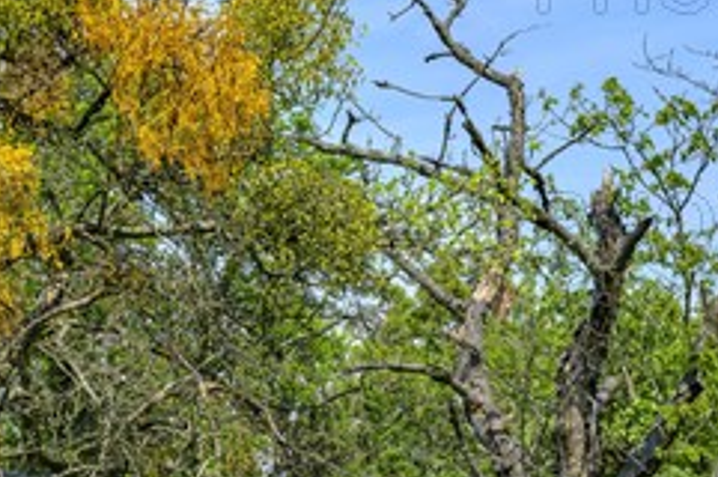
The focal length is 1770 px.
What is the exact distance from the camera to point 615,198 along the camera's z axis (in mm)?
20398

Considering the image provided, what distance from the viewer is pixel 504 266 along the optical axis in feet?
68.8

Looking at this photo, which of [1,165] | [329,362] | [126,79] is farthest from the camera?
[329,362]

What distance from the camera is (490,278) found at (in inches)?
816

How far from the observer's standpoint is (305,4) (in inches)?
876

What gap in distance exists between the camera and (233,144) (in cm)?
1656

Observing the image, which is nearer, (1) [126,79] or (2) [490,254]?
(1) [126,79]

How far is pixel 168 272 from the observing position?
15630 mm

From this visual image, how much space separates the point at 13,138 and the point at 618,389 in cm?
1193

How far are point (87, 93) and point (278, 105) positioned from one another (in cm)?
438

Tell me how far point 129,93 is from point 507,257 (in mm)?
6821

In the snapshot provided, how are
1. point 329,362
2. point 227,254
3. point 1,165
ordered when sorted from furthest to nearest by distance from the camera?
1. point 329,362
2. point 227,254
3. point 1,165

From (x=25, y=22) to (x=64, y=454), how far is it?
11.3 ft

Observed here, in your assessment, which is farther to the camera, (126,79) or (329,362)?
(329,362)

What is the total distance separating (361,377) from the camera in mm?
23245

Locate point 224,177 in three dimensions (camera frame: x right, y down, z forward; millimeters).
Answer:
(-1218, -555, 16095)

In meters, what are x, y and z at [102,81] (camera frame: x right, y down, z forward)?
(-2.24, -1.37, 15.49)

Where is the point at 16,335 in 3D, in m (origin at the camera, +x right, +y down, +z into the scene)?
(-2.44, 0.69, 12.52)

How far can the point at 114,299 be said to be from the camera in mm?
14998

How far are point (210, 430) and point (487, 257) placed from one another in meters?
8.06

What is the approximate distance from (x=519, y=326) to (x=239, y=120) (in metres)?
9.84

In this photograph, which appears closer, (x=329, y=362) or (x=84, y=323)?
(x=84, y=323)

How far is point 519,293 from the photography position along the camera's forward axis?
2370 centimetres
